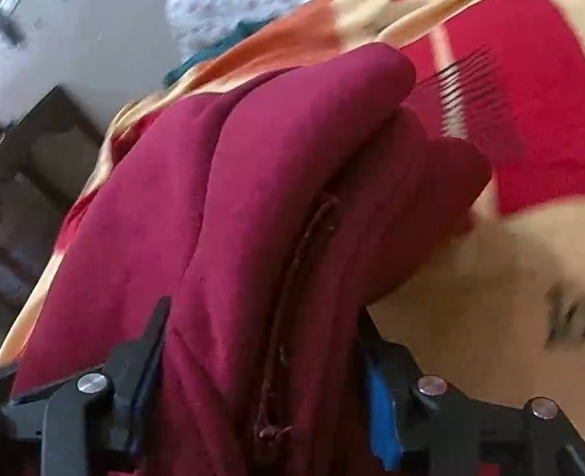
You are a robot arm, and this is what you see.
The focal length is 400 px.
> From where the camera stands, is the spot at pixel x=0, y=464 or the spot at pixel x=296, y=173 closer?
spot at pixel x=0, y=464
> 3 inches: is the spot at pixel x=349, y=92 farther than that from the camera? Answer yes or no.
Yes.
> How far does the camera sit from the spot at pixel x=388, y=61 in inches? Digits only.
4.7
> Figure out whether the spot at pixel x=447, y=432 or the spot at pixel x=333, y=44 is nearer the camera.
spot at pixel x=447, y=432
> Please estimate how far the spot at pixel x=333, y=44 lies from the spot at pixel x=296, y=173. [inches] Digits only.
16.7
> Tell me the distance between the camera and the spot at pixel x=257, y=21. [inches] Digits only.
31.8
